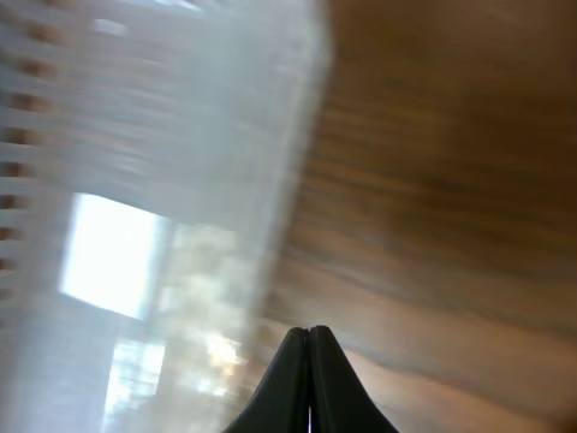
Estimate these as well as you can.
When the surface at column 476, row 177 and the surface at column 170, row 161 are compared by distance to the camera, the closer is the surface at column 476, row 177.
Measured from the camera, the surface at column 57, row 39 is 0.172 metres away.
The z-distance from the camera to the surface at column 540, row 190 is 0.127 metres.
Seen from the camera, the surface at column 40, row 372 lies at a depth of 0.187 metres.
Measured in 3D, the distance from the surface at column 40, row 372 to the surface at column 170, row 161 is 0.120 metres.
